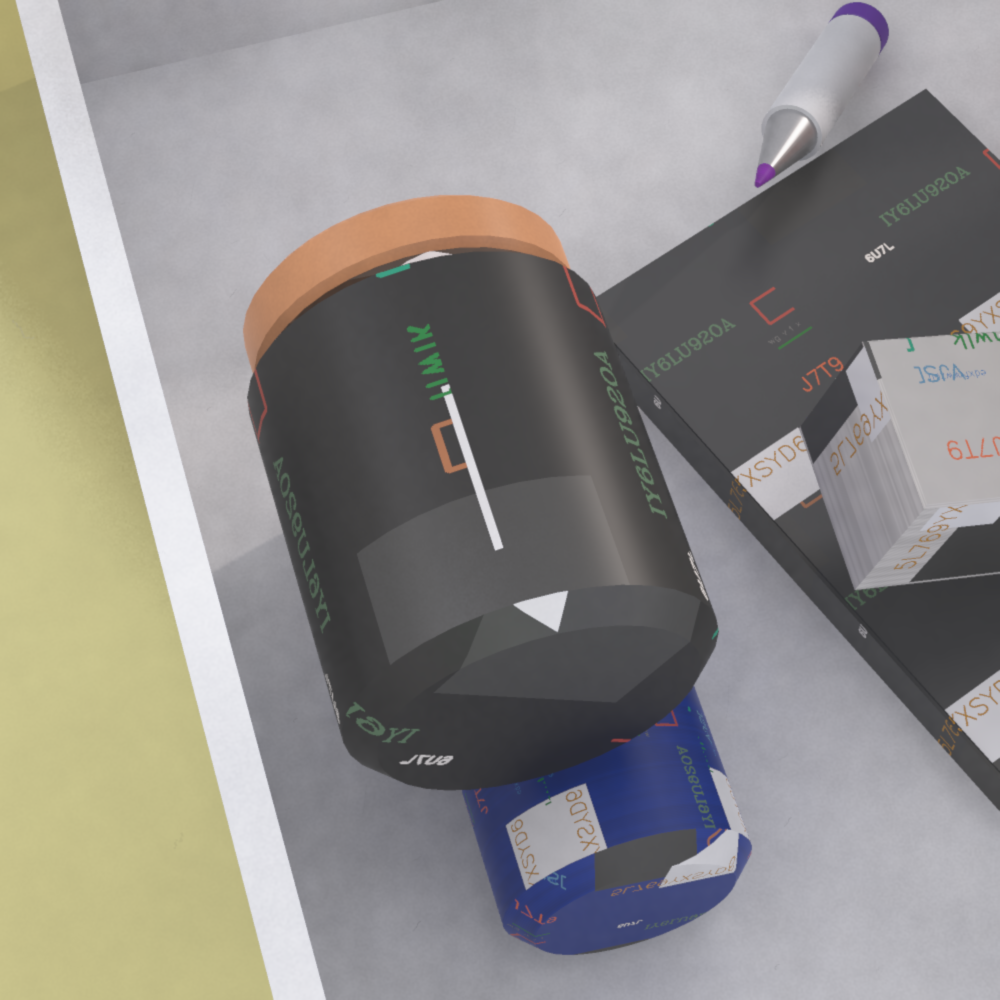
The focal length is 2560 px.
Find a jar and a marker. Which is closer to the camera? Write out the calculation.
Jar: pixel (469, 497), depth: about 52.1 cm
Marker: pixel (820, 88), depth: about 70.7 cm
Depths: 52.1 < 70.7
Answer: jar
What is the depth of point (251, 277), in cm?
71.8
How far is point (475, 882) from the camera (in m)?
0.632
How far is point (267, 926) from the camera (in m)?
0.452
